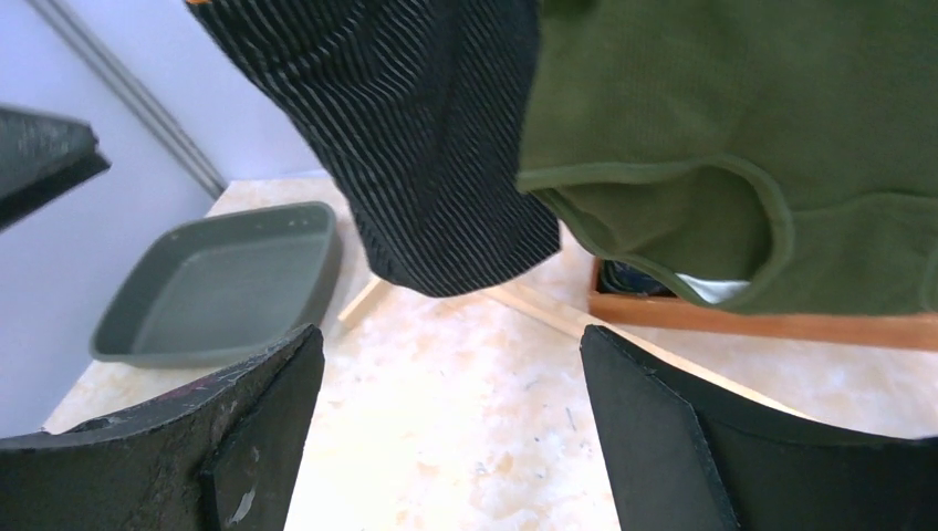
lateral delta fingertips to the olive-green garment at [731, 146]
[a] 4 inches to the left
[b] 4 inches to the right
[b] 4 inches to the right
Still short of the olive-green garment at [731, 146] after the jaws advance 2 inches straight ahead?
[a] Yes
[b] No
[a] Yes
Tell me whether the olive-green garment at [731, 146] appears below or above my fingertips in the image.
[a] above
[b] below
[a] above
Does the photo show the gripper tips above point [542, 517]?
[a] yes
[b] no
[a] yes
